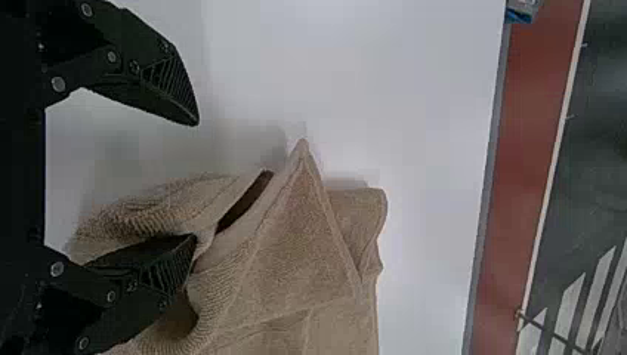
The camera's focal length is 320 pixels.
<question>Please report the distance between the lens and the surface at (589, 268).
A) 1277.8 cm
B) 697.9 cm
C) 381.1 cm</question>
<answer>C</answer>
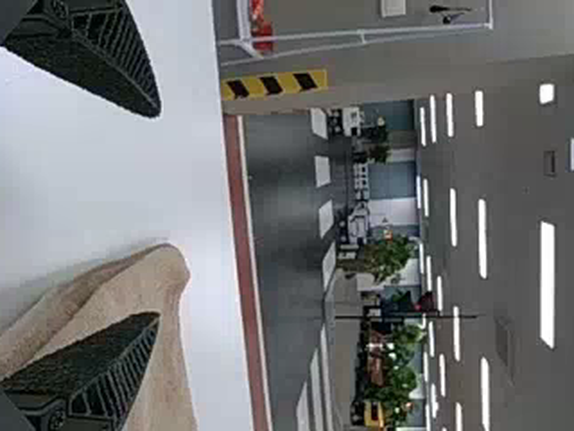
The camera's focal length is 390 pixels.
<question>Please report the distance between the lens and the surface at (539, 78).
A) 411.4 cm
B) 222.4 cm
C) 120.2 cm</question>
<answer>B</answer>
